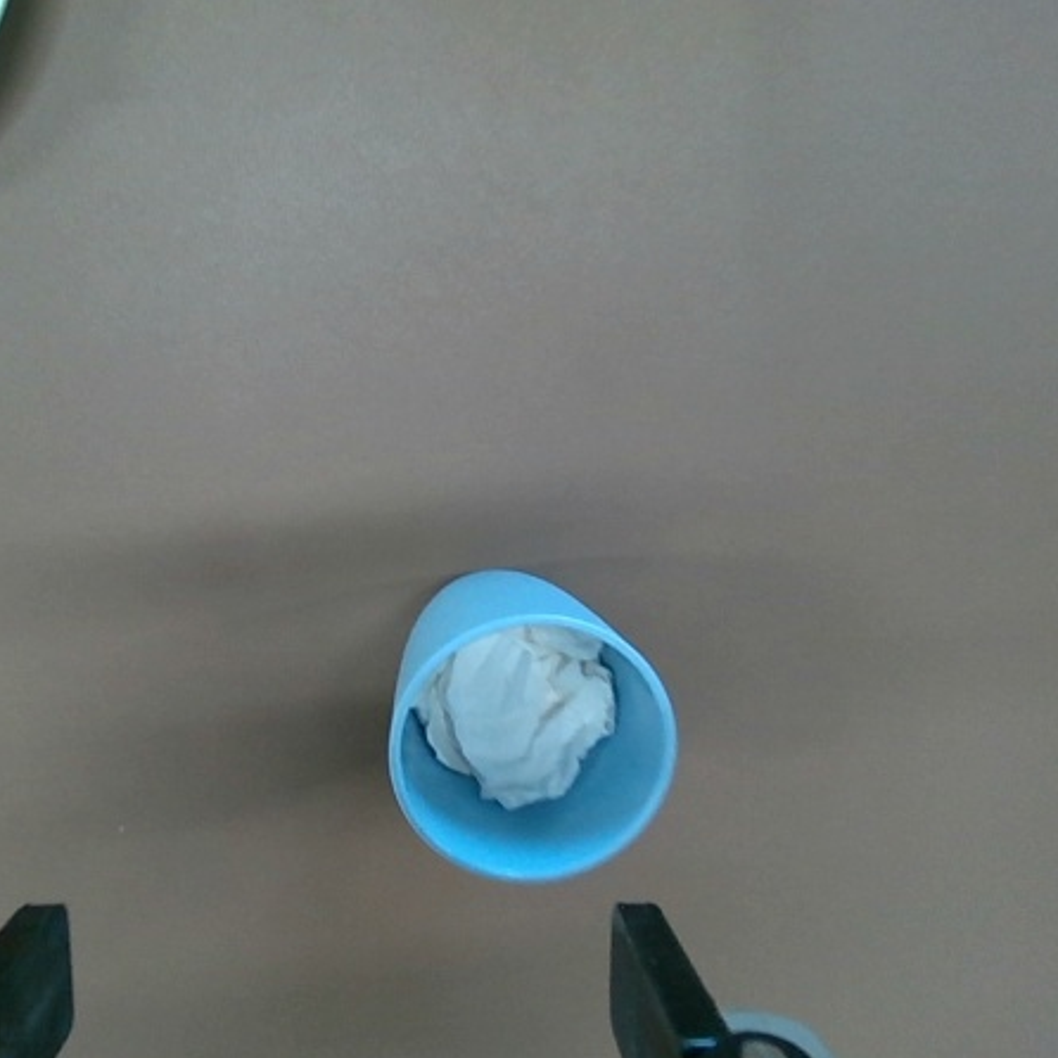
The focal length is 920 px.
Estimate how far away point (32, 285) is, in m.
0.315
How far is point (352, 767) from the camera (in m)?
0.361
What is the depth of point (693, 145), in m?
0.311
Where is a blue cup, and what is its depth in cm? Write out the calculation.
Location: (561, 838)
Edges: (437, 847), (606, 622)
Size in the image = sqrt((606 - 437)**2 + (847 - 622)**2) = 281 px
True size ~ 8.2 cm
Depth = focal length * true size / size in the image = 920 * 8.2 / 281 = 26.8 cm
